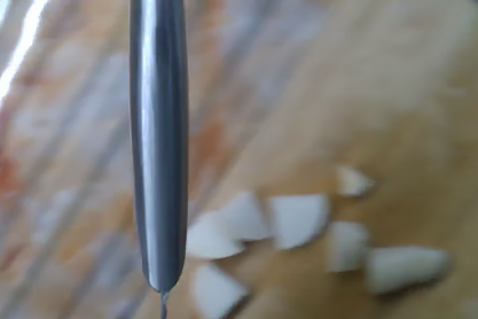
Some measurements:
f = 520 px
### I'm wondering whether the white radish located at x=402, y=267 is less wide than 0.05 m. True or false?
True

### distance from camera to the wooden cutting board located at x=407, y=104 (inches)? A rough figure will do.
The wooden cutting board located at x=407, y=104 sits about 13 in away.

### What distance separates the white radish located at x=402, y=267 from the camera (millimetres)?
Maybe 327 mm.

